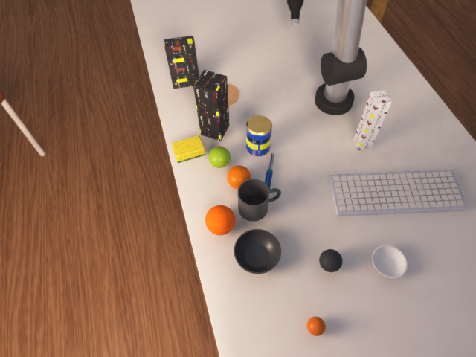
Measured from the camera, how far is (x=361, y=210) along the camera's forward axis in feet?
3.44

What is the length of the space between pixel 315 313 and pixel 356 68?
0.69m

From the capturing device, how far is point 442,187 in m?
1.08

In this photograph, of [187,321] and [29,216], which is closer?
[187,321]

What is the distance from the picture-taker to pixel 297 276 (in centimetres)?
96.7

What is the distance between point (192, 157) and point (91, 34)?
79.69 inches

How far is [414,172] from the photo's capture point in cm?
111.3

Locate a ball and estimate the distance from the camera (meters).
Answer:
[316, 326], 0.862 meters

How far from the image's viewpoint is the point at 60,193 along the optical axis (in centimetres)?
201.0

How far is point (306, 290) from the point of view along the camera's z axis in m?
0.95

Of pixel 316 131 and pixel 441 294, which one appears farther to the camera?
pixel 316 131

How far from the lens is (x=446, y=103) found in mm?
2302

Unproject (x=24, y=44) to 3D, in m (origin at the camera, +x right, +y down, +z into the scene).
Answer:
(-1.473, -0.923, 2.660)

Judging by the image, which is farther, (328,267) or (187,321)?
(187,321)

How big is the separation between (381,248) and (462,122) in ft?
5.35

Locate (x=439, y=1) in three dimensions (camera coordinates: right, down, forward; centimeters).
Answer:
(149.0, -130.8, 284.8)

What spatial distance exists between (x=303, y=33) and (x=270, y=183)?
701 millimetres

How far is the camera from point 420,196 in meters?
1.06

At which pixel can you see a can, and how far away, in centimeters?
(258, 135), 108.0 centimeters
